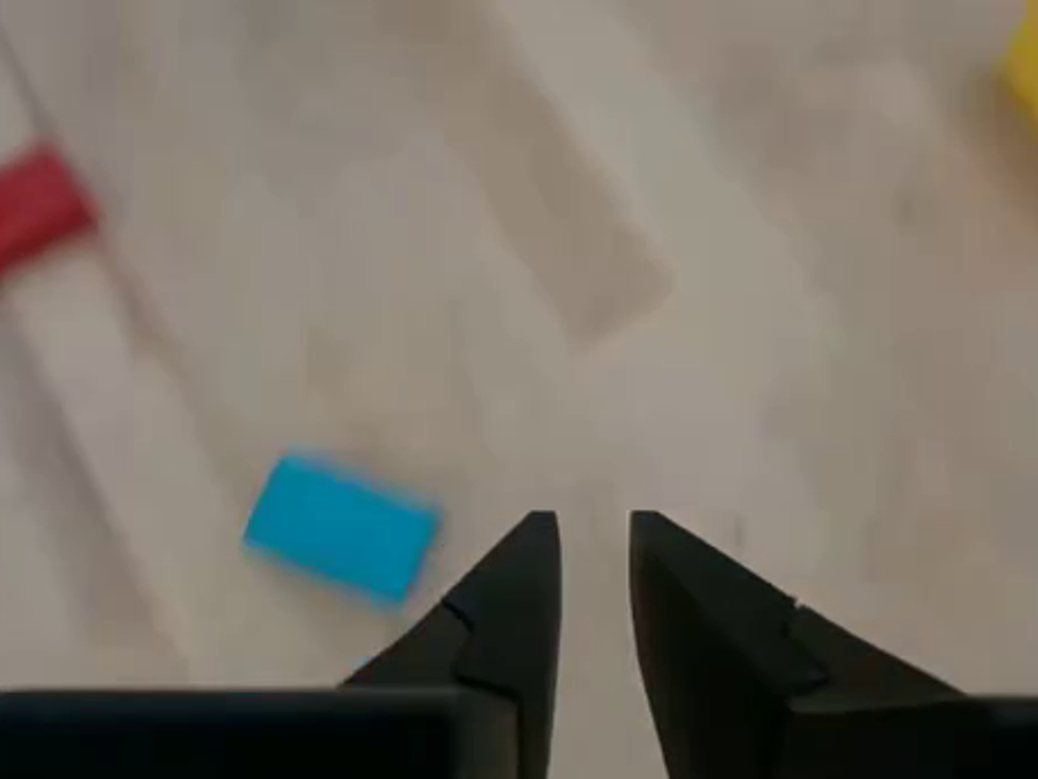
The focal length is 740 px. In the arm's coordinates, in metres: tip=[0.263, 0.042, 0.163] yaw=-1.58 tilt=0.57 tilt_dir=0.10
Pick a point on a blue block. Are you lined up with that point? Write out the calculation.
Blue block: pixel (340, 525)
Where the gripper would land: (585, 556)
Gap right in the picture ≈ -0.087 m
Gap up in the picture ≈ 0.010 m
Picture right, in the arm's axes = (cos(yaw), sin(yaw)) = (cos(-1.58), sin(-1.58)) = (-0.009, -1.000)
Picture up, in the arm's axes = (-sin(yaw), cos(yaw)) = (1.000, -0.009)
Move = gap right · picture right + gap up · picture up = -0.087 · (-0.009, -1.000) + 0.010 · (1.000, -0.009) = (0.011, 0.087) m
Goal = tip + move = (0.263, 0.042) + (0.011, 0.087) = (0.274, 0.129) m
Distance to move = √(0.011² + 0.087²) = 0.088 m
Lined up (within 0.02 m)? 0.088 ≥ 0.02, so no
